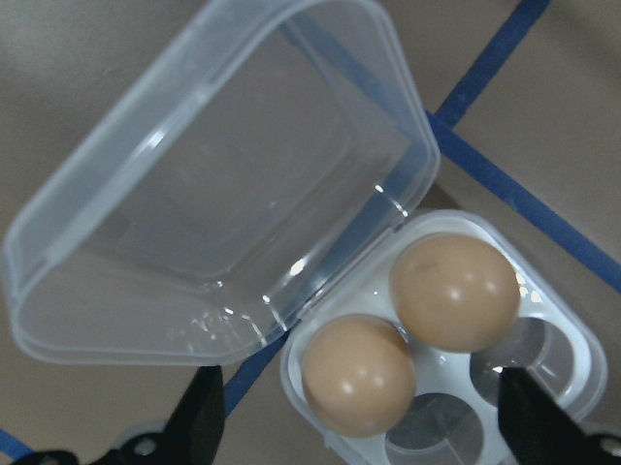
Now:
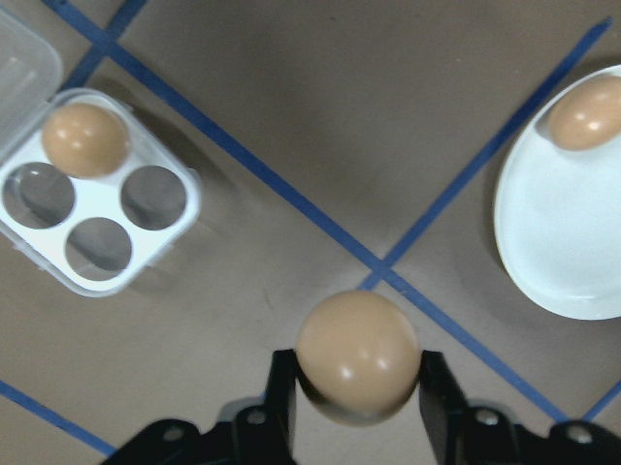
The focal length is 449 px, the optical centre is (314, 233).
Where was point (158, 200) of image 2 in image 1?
[502, 351]
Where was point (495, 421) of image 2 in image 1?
on the gripper
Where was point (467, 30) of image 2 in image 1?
out of view
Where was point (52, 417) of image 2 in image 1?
out of view
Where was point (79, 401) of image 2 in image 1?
out of view
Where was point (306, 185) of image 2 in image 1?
out of view
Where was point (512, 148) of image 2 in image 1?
out of view
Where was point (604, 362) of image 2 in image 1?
out of view
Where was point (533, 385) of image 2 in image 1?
out of view
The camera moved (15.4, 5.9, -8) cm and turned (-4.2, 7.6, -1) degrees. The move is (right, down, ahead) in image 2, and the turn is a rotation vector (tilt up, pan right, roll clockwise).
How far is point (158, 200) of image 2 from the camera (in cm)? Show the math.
Same point in image 1: (502, 351)
Lens distortion: small
Corrected for the turn = (502, 351) rotated by (4.2, -7.6, 1) degrees = (431, 315)
Parallax in x = 431 - 158 = 273 px
Pixels from centre = 431 - 314 = 117 px
Depth = (focal length * move right - pixels from centre * move ahead) / parallax = (449 * 15.4 - 117 * (-8)) / 273 = (6914.6 - (-936)) / 273 = 7850.6 / 273 = 28.8 cm
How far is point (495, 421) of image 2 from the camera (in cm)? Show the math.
Same point in image 1: it moves with the camera, so can't triangulate
Depth by eye: about 10.5 cm
